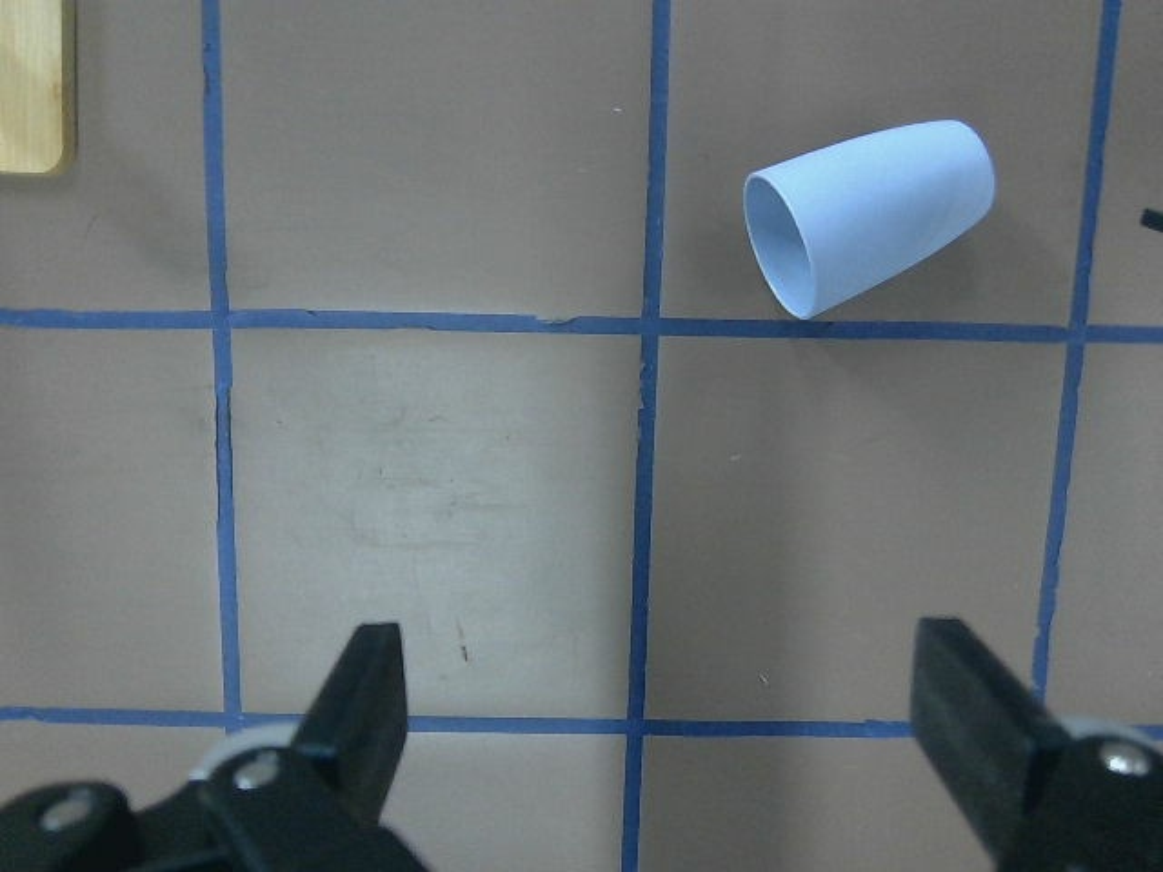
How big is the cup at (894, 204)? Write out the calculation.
Real span ≈ 12.3 cm
Edges: (755, 254), (993, 170)
Span in pixels = √((993 - 755)² + (254 - 170)²) = 252 px
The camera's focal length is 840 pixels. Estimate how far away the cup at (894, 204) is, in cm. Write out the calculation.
Depth = focal length × real span / span in pixels = 840 × 12.3 / 252 = 41.0 cm
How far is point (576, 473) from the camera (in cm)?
46.5
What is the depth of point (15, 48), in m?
0.42
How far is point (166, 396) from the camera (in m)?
0.45
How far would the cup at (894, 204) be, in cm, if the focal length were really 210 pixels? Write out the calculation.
Depth = focal length × real span / span in pixels = 210 × 12.3 / 252 = 10.2 cm
